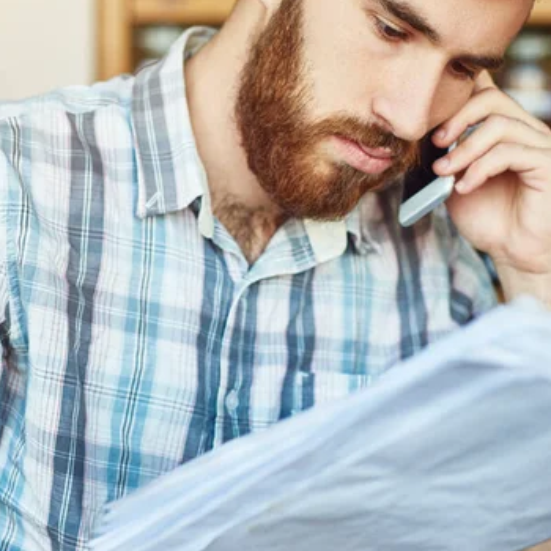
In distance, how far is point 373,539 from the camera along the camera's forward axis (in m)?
0.67

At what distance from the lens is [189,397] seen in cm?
102

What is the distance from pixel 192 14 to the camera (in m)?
1.96

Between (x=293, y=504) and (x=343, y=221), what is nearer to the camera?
(x=293, y=504)

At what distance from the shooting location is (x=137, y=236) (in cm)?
102

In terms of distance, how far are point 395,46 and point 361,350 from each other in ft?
1.04

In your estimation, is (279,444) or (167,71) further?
(167,71)

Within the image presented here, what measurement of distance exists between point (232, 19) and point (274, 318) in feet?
0.99

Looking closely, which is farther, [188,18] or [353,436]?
[188,18]

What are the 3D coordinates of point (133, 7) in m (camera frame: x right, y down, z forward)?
(-0.25, -0.48, 1.97)

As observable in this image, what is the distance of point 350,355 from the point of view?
3.63ft

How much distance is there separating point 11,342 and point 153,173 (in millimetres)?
203

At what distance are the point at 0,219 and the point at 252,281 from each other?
245 millimetres

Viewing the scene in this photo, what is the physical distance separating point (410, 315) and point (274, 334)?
168 mm

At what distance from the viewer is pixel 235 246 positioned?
1.05 m

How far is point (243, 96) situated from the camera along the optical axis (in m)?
1.05

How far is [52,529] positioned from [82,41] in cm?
141

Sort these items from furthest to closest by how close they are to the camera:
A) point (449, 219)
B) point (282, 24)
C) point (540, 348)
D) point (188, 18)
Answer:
point (188, 18)
point (449, 219)
point (282, 24)
point (540, 348)

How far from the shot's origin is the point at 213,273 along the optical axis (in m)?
1.05

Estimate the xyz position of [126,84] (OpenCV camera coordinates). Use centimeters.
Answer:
(-15, -19, 112)

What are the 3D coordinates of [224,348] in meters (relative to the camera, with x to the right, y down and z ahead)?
(-0.05, 0.07, 1.04)

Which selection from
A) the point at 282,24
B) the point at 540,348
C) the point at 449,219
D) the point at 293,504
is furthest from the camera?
the point at 449,219

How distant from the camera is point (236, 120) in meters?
1.06
